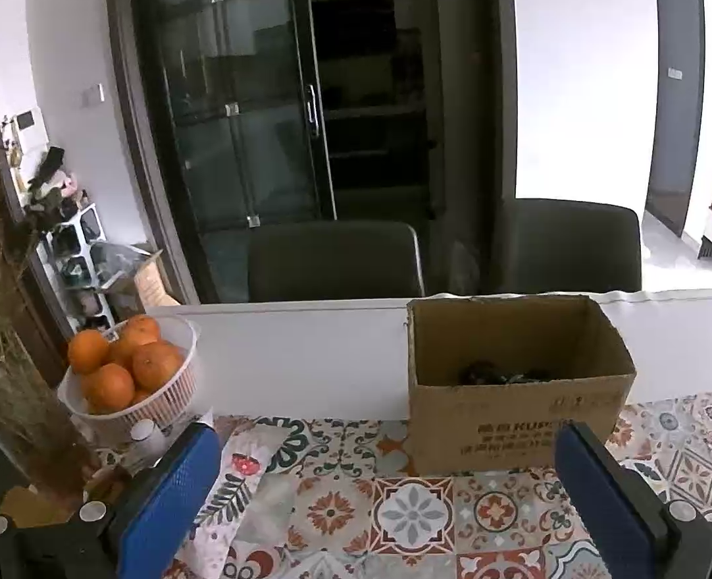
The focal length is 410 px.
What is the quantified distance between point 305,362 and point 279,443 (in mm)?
179

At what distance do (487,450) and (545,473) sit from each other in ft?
0.299

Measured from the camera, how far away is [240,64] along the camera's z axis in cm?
139.2

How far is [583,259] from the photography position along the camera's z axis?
832mm

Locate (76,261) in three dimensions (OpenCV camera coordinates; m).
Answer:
(-1.330, -0.152, 1.587)

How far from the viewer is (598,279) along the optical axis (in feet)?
2.713

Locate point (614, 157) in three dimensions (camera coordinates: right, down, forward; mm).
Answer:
(996, -536, 1286)

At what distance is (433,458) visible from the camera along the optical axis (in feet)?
1.342

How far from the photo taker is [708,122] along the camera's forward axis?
1.790m

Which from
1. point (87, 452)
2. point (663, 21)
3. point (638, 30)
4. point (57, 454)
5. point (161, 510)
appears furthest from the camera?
point (663, 21)

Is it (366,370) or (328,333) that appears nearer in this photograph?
(366,370)

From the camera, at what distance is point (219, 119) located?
5.003ft

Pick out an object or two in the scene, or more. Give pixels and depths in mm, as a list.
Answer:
- open cardboard box (517, 424): 366 mm
- patterned table runner (412, 516): 389 mm
- floral packet (234, 490): 397 mm

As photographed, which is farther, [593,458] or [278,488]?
[278,488]

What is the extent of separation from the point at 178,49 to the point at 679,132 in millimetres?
3887

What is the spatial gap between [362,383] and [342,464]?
0.146 m

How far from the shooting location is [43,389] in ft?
1.290

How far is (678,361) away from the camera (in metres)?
0.504
